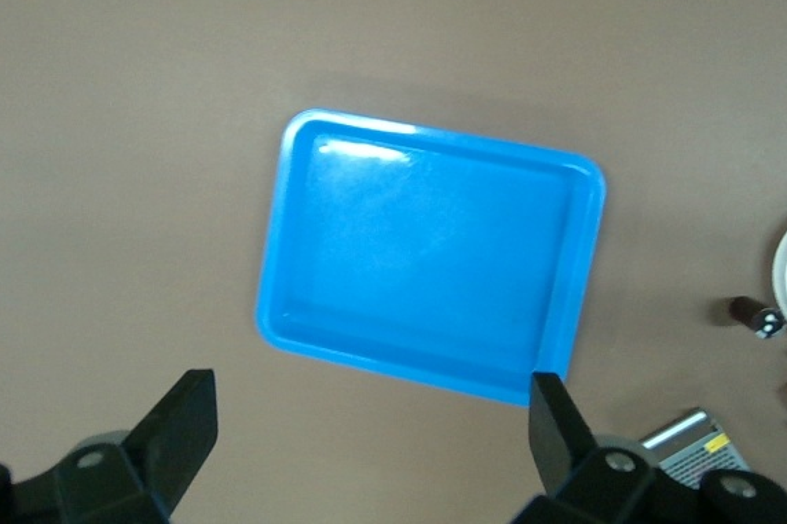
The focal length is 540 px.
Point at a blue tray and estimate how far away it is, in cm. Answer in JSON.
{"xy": [427, 256], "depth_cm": 58.0}
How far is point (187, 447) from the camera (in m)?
0.132
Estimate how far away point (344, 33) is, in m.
0.572
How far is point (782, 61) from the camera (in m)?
0.524
